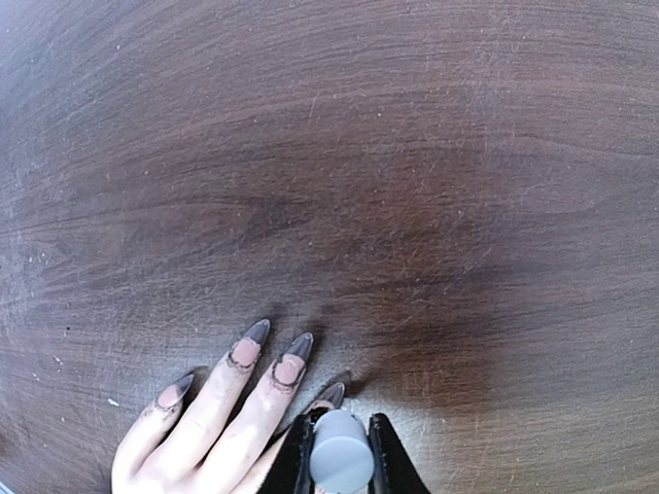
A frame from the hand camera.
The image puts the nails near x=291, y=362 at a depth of 5 inches.
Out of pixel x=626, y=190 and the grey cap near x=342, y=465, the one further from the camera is pixel x=626, y=190.
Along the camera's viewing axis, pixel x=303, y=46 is 6 inches out.
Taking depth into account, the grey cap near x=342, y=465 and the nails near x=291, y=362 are 2 inches apart.
